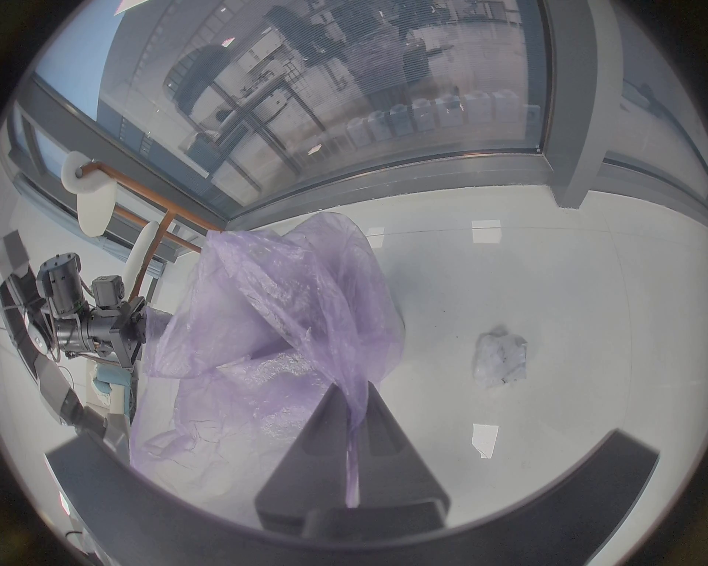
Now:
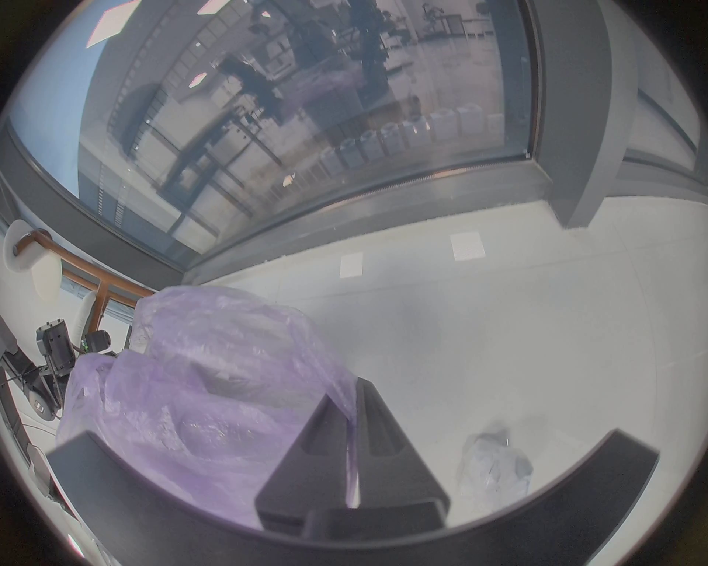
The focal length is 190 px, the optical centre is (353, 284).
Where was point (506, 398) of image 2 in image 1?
[506, 309]
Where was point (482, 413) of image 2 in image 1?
[489, 317]
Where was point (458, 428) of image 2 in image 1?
[473, 325]
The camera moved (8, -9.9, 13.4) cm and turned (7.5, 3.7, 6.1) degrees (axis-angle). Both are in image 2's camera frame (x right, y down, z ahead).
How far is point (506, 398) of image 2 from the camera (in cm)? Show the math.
In image 1: (506, 309)
Lens distortion: too large to triangulate
Estimated depth: about 19.3 cm
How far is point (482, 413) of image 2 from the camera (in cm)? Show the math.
In image 1: (489, 317)
Lens distortion: too large to triangulate
Estimated depth: about 20.0 cm
